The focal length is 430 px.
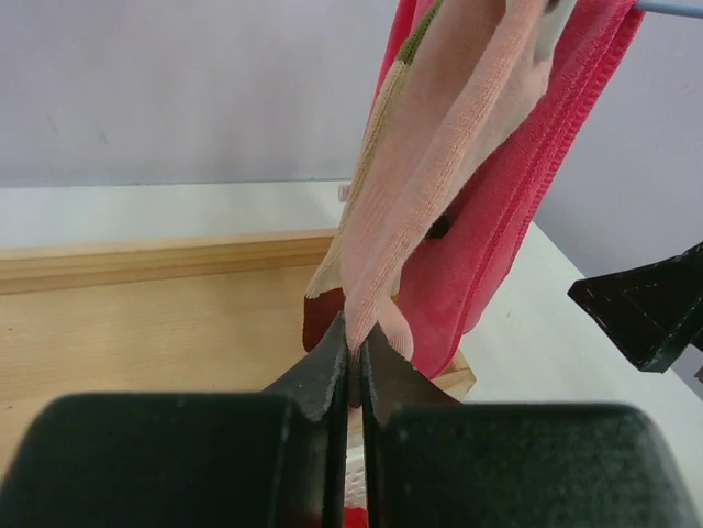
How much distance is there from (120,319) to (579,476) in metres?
0.472

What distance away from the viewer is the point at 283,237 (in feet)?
1.657

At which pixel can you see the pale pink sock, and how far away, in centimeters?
[438,198], 10.9 centimeters

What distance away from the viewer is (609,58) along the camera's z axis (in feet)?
0.653

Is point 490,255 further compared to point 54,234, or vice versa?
point 54,234

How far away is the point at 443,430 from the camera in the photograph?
1.29 inches

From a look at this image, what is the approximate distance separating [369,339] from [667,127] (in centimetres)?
69.2

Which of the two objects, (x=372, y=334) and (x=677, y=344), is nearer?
(x=372, y=334)

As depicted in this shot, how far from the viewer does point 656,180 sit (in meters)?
0.624

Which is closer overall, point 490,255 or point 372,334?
point 372,334

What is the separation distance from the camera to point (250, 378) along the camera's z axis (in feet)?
1.372

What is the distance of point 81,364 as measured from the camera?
38.6 cm

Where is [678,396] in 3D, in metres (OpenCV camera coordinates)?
(0.411, 0.168, 0.546)

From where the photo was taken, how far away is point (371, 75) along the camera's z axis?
0.626 metres

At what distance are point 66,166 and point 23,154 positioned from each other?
4.4 centimetres

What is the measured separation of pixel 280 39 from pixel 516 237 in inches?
16.74

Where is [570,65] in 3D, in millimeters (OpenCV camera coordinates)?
(103, -96, 206)

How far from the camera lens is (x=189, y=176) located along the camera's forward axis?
0.620 meters
